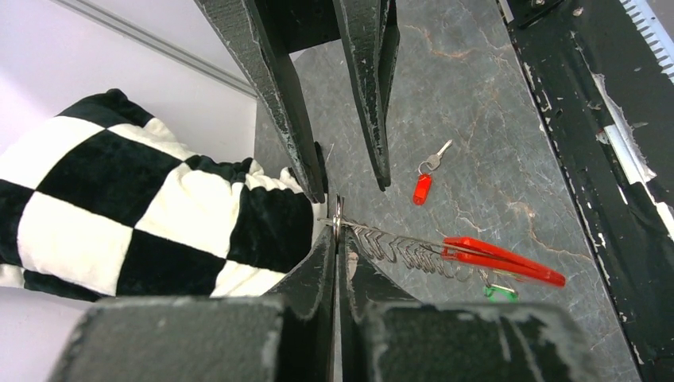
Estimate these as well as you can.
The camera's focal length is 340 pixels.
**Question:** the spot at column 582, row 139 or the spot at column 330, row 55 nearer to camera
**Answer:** the spot at column 582, row 139

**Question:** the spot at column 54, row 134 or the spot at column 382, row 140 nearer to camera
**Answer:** the spot at column 382, row 140

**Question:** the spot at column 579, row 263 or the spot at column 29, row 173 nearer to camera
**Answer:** the spot at column 579, row 263

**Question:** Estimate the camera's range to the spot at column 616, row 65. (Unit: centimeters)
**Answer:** 37.4 cm

